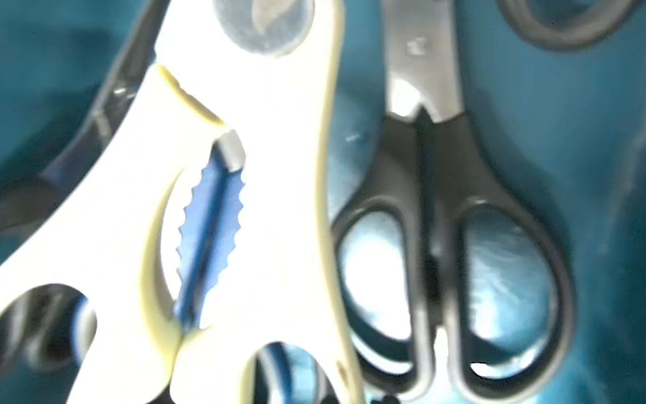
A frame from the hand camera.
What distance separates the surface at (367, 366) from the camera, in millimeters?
140 millimeters
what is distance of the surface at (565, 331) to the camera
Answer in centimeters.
12 centimeters
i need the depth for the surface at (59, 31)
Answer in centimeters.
11 centimeters
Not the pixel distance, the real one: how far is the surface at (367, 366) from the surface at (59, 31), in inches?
5 inches
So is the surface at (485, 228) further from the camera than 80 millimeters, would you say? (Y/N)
Y
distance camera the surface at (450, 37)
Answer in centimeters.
11 centimeters
